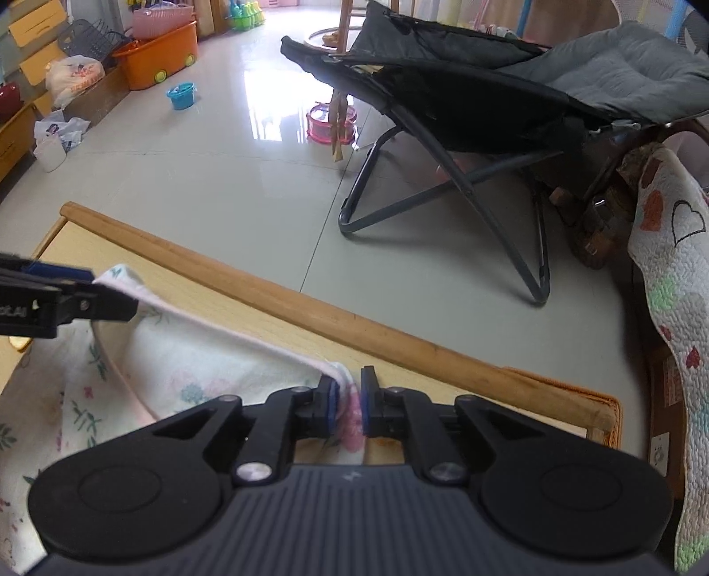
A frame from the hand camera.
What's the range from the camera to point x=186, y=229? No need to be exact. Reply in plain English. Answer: Point x=186, y=229 has a depth from the camera of 834 mm.
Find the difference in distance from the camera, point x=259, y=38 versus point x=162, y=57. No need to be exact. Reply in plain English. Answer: The difference in camera distance, point x=259, y=38 minus point x=162, y=57, is 539 mm.
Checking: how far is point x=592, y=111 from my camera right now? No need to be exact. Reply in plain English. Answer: In this image, the depth of point x=592, y=111 is roughly 352 mm.
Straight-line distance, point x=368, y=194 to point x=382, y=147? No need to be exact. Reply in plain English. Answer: The direct distance between point x=368, y=194 and point x=382, y=147 works out to 258 mm.
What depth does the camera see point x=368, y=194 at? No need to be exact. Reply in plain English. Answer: The depth of point x=368, y=194 is 913 mm.
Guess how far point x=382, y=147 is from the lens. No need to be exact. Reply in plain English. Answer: In this image, the depth of point x=382, y=147 is roughly 1043 mm.
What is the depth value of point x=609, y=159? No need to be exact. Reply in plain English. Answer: Point x=609, y=159 lies at roughly 736 mm from the camera.
